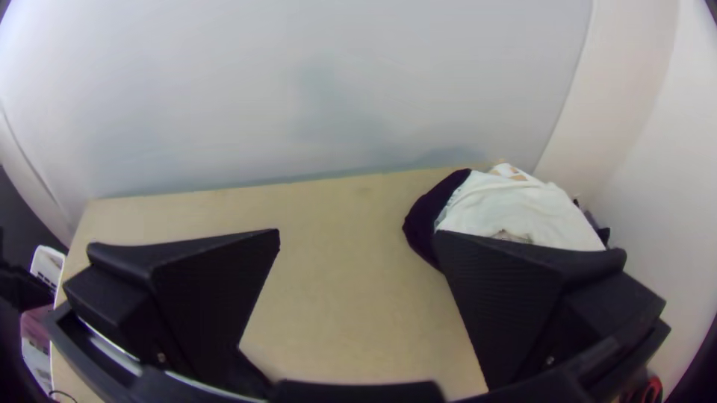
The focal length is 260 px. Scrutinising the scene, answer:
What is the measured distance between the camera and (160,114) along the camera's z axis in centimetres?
39.4

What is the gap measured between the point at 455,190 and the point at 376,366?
0.968ft

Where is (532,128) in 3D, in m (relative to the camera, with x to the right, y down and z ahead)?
(0.486, -0.119, 0.592)

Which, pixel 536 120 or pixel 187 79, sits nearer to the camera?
pixel 187 79

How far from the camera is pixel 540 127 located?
23.50 inches

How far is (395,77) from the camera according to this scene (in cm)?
44.3

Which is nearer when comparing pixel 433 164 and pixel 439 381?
pixel 439 381

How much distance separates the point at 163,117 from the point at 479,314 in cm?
57.1

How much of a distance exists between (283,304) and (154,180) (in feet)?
1.53

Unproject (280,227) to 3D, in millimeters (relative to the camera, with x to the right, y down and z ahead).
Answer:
(-142, 103, 442)

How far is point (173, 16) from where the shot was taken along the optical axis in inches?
10.96

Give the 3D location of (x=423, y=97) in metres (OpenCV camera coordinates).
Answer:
(0.127, -0.145, 0.481)

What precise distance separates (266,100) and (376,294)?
377 mm

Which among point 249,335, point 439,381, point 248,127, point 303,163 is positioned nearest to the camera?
point 439,381

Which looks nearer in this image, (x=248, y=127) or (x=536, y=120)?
(x=248, y=127)

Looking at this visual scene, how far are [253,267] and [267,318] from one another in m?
0.33

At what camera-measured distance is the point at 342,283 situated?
0.37 metres

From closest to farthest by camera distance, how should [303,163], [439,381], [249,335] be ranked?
[439,381] → [249,335] → [303,163]

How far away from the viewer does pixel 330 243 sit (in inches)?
16.49

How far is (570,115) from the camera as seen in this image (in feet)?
1.86

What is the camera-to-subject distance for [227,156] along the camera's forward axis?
1.640 ft

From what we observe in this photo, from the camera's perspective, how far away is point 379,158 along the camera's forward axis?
576 mm

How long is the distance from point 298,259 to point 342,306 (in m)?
0.11
